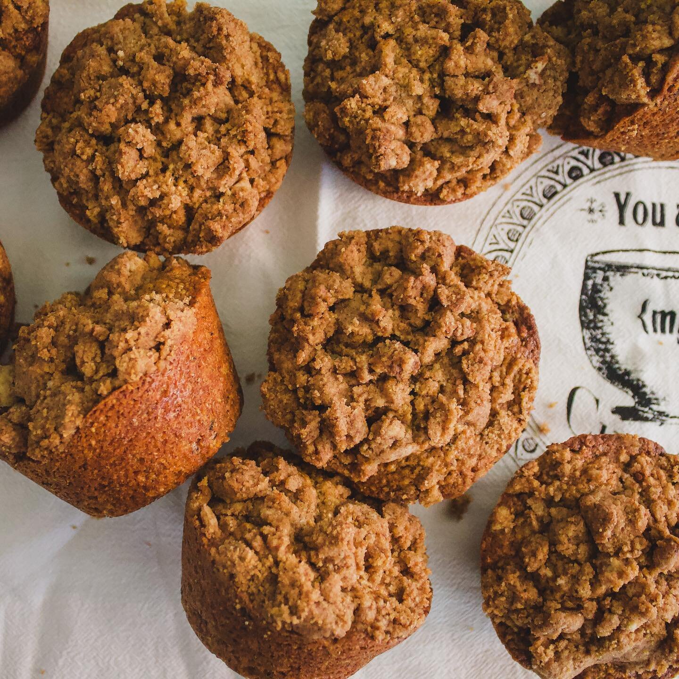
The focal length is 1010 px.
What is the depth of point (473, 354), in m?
0.261
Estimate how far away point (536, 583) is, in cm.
26.9
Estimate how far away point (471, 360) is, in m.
0.261
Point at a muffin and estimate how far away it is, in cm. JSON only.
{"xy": [402, 362], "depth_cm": 25.8}
